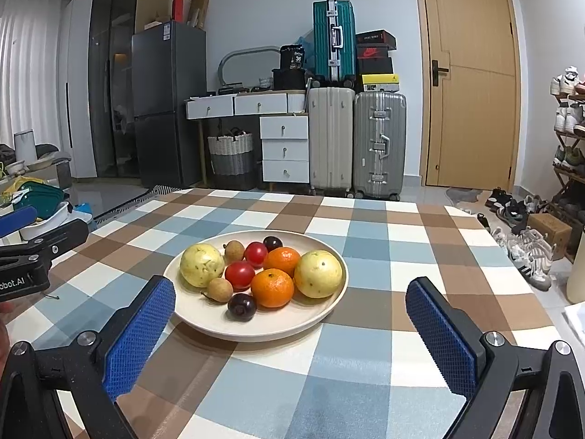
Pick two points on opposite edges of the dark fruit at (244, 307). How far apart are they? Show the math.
Real size ≈ 2.6 cm
Endpoints: (229, 300), (255, 313)
Size in the image = √((255 - 229)² + (313 - 300)²) = 29 px
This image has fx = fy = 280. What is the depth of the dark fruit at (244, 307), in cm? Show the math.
Depth = focal length × real size / size in the image = 280 × 2.6 / 29 = 25.1 cm
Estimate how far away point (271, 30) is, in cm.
224.7
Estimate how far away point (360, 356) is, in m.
0.199
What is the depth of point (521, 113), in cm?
206.2
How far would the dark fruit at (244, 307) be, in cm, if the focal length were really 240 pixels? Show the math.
Depth = focal length × real size / size in the image = 240 × 2.6 / 29 = 21.5 cm
